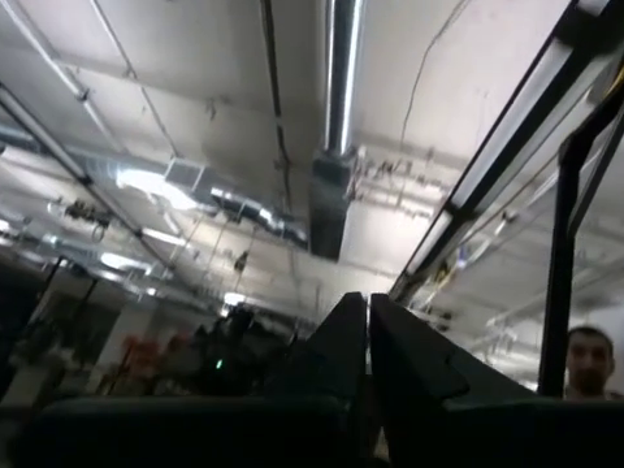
Prompt: How far back from the lens is point [553, 55]?
Response: ~138 centimeters

Prompt: What's the z-distance of point [450, 225] from the camera?
Response: ~268 centimeters

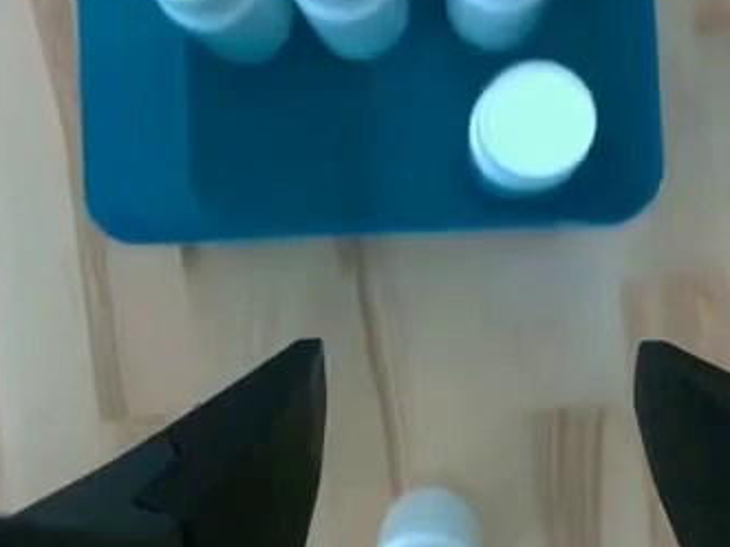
Prompt: How far back from the lens is point [327, 113]?
Response: ~29 centimeters

Prompt: What's the z-distance of point [537, 354] from the camera?
Response: ~29 centimeters

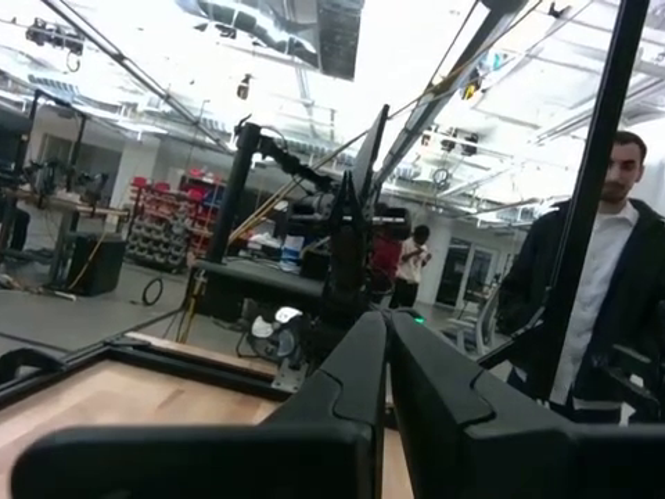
Prompt: How far back from the lens is point [266, 108]?
Response: ~521 centimeters

Prompt: What's the z-distance of point [186, 132] from the camera?
Response: ~532 centimeters

